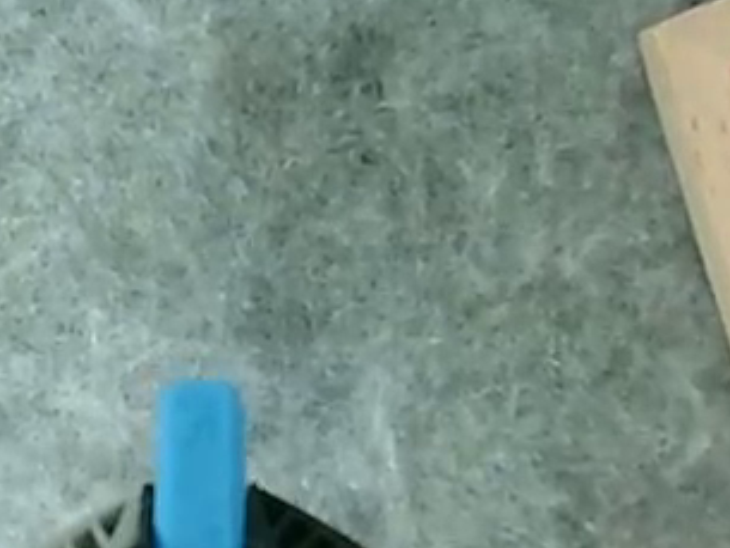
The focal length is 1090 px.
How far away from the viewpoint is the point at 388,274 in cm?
16.0

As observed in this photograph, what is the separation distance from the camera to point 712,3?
0.520 feet

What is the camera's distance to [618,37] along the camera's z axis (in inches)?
6.29

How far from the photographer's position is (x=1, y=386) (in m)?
0.157

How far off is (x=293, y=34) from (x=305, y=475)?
0.064 m

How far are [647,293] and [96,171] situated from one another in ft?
0.267

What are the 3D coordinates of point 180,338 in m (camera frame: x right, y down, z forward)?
(-0.027, 0.009, 0.158)

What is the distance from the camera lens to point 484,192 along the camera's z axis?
16.0cm

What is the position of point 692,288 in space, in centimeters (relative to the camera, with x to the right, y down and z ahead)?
(4.7, 0.2, 16.3)

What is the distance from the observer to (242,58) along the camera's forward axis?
156 millimetres

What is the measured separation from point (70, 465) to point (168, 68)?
0.197ft

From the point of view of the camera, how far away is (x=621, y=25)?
0.160 meters

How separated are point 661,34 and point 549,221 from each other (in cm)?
2.9

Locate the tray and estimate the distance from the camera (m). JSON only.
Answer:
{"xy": [728, 274], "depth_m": 0.159}

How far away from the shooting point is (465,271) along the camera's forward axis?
160mm
